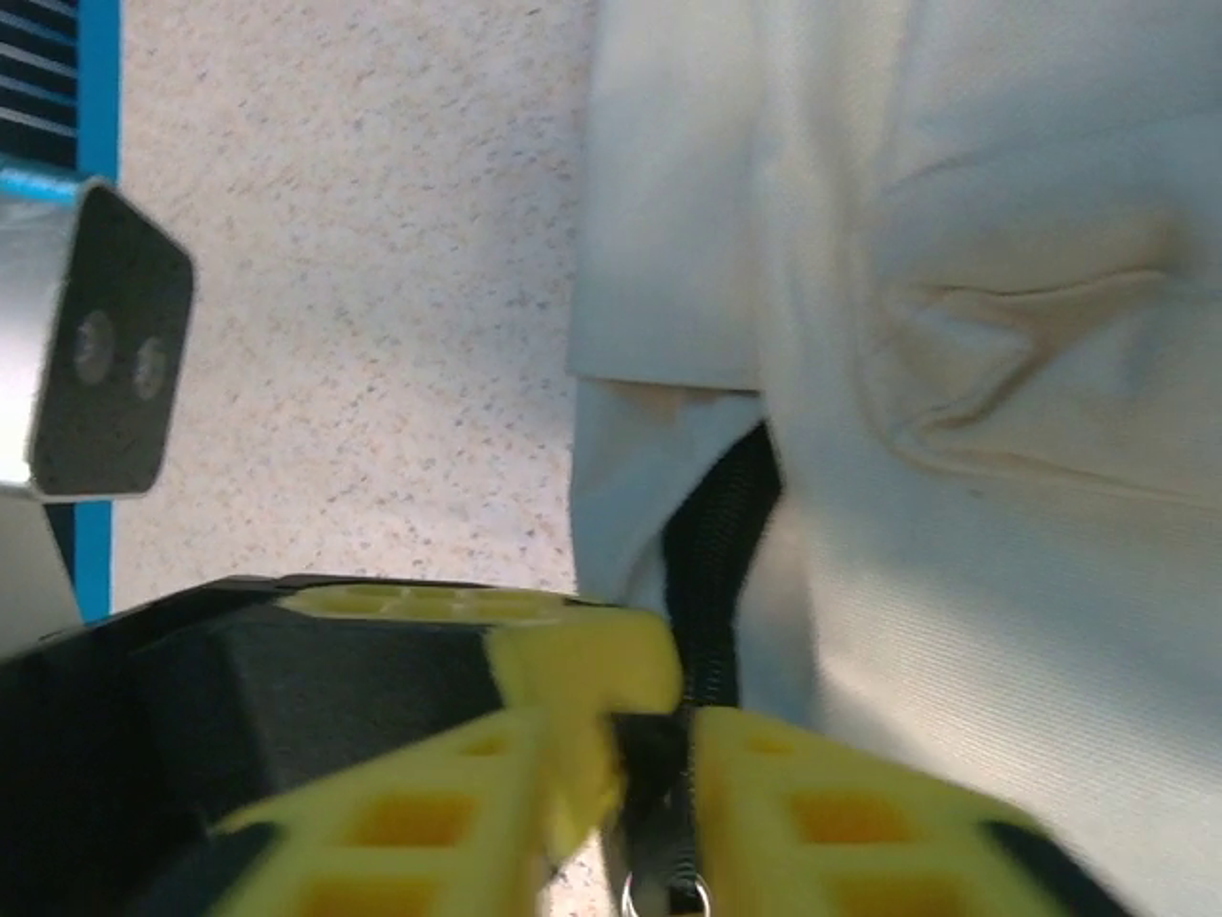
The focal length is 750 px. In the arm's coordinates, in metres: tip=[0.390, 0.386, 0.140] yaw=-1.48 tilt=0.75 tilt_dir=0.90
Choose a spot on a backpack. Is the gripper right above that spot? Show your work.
Backpack: pixel (993, 574)
Going straight down, the gripper lands at: (881, 608)
Error right in the image: about 0.026 m
Error up in the image: about 0.010 m
Image right, in the arm's axes = (cos(yaw), sin(yaw)) = (cos(-1.48), sin(-1.48)) = (0.091, -0.996)
Image up, in the arm's axes = (-sin(yaw), cos(yaw)) = (0.996, 0.091)
Move = error right * image right + error up * image up = 0.026 * (0.091, -0.996) + 0.010 * (0.996, 0.091) = (0.012, -0.025) m
Target = tip + move = (0.390, 0.386) + (0.012, -0.025) = (0.402, 0.361) m
Distance to move = sqrt(0.012^2 + (-0.025)^2) = 0.028 m
Lined up (within 0.02 m)? 0.028 >= 0.02, so no
